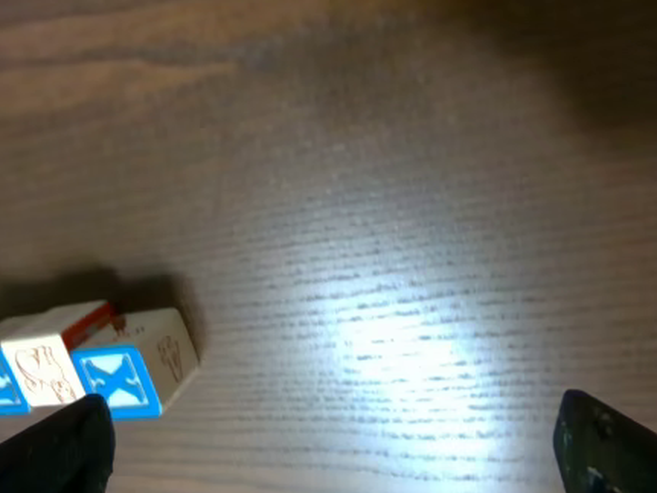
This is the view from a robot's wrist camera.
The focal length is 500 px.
(1) Should the hand be moved left or right to match up with the cream cube near <134, 360>?
Solution: left
(2) Distance from the jaw tips to the cream cube near <134, 360> along the approach axis? Answer in inches.
Solution: 2.7 inches
